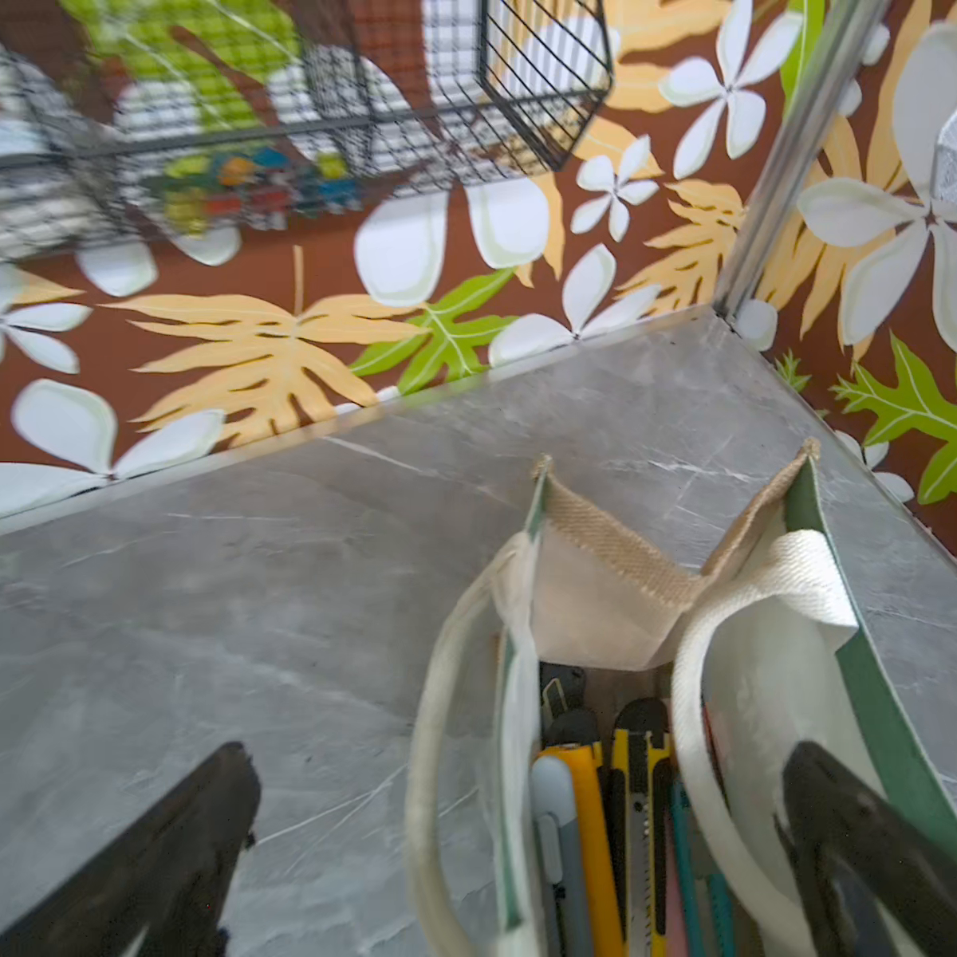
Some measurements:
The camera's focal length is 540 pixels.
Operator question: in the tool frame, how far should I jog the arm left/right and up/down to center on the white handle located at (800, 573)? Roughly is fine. 0.12 metres right, then 0.05 metres down
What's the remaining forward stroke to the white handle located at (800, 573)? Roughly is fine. 0.12 metres
